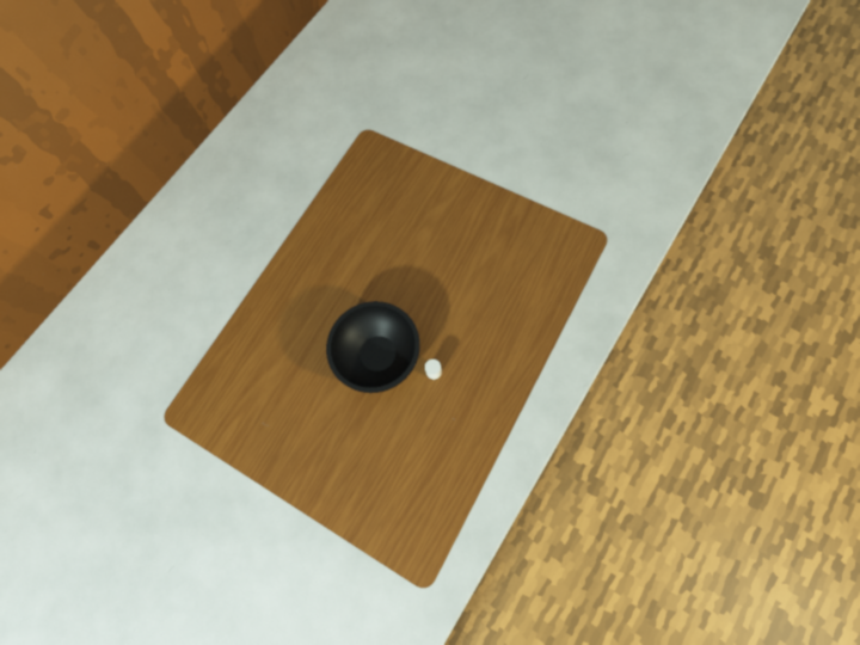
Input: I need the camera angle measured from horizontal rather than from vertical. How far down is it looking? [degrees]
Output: 72°
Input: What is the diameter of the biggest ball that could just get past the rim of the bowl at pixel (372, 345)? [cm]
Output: 8.6 cm
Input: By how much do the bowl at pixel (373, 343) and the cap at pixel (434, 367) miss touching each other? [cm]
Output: 0.9 cm
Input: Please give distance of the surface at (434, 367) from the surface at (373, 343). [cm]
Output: 7.6 cm
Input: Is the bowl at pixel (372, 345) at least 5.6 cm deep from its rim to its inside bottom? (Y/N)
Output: N
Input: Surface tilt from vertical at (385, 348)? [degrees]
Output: 90°
